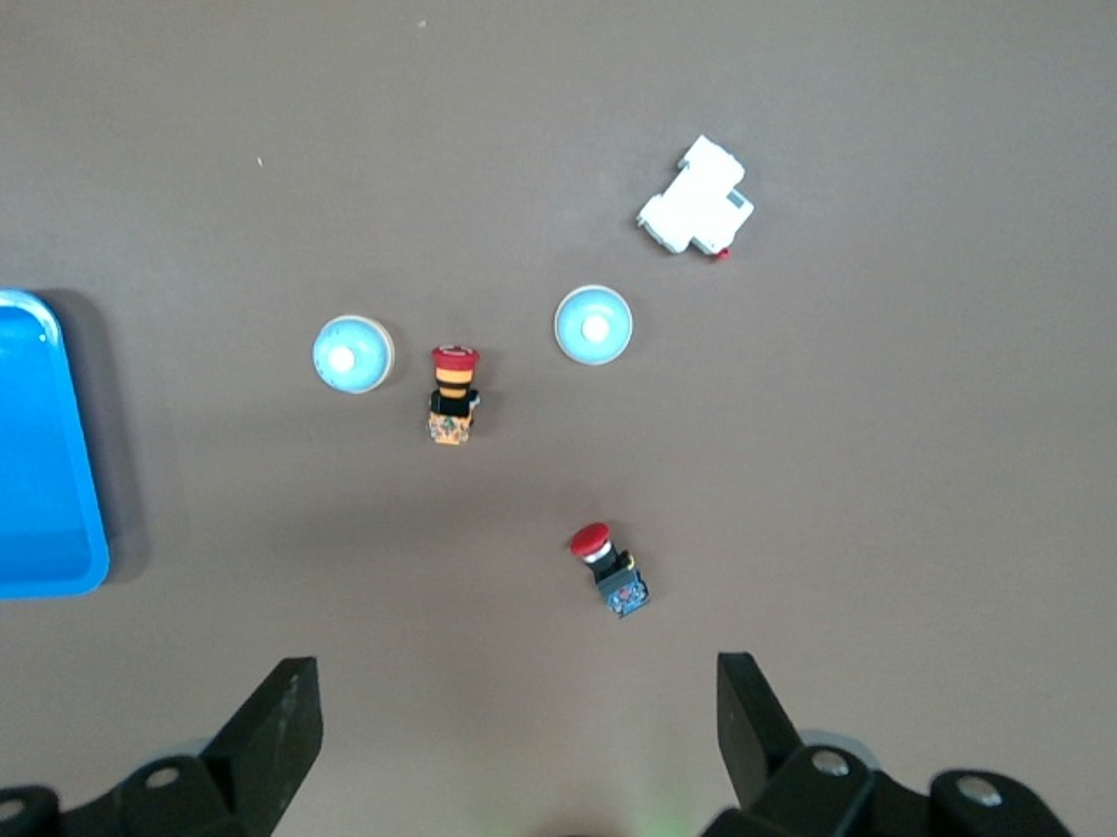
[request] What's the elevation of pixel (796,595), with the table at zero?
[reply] 0.000m
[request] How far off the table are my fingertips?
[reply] 0.418m
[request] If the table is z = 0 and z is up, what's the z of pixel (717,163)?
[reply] 0.034m
